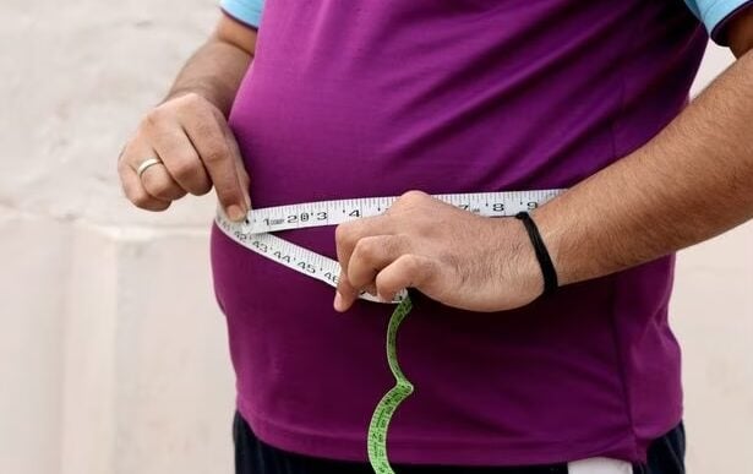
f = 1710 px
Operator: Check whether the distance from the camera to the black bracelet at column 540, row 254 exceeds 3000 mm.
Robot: no
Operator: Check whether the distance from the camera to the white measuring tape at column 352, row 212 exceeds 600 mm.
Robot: yes
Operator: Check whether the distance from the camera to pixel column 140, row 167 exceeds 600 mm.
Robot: yes
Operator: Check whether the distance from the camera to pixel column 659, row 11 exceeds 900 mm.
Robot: yes
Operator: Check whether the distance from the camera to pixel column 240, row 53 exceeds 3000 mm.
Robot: no
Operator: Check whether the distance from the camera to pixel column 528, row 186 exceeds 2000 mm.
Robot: no
